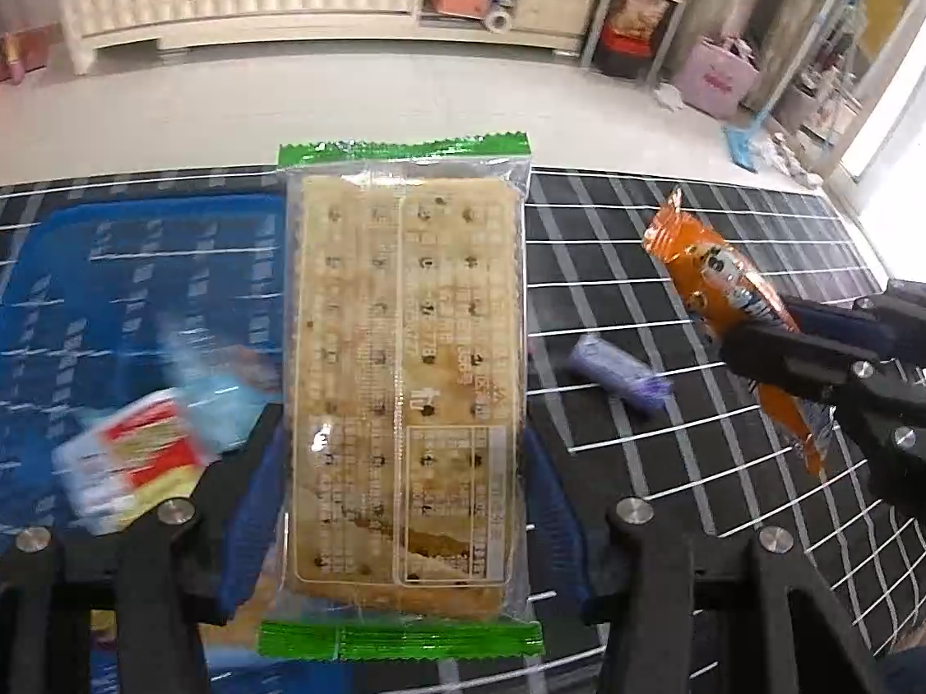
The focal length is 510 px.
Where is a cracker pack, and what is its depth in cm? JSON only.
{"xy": [404, 380], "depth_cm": 11.1}
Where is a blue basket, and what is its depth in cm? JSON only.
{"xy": [65, 256], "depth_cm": 24.4}
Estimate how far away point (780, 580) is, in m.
0.05
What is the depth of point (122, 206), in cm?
24.4
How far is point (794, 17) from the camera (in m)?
1.27
